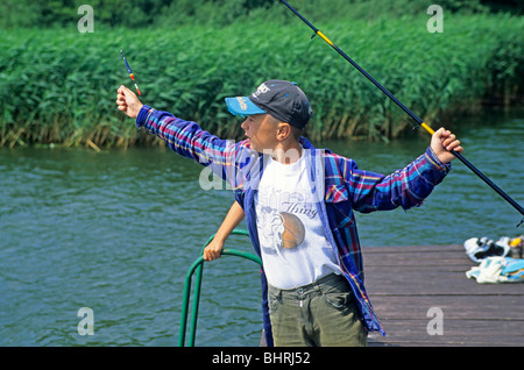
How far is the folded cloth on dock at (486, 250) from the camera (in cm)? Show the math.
Endpoints: (465, 251), (510, 247)
Real size ≈ 34.1 cm
Size in the image = √((510 − 465)² + (251 − 247)²) = 45 px
Focal length ≈ 1620 px
Distance from the camera = focal length × real size / size in the image = 1620 × 34.1 / 45 = 1227.6 cm
